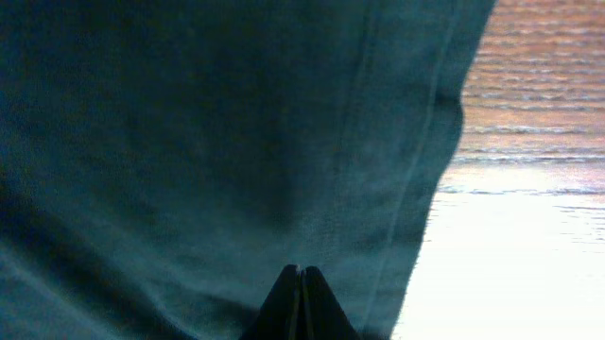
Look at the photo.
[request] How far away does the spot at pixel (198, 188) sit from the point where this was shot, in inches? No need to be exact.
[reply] Depth: 5in.
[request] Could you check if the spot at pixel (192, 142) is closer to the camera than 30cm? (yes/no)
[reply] yes
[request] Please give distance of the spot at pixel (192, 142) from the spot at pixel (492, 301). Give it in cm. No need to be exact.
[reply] About 13cm, straight-line.
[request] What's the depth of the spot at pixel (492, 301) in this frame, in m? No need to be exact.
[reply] 0.11m from the camera.
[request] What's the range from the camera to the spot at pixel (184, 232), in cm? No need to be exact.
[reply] The depth is 13cm.
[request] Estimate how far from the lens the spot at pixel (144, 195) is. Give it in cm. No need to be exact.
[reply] Roughly 12cm from the viewpoint.
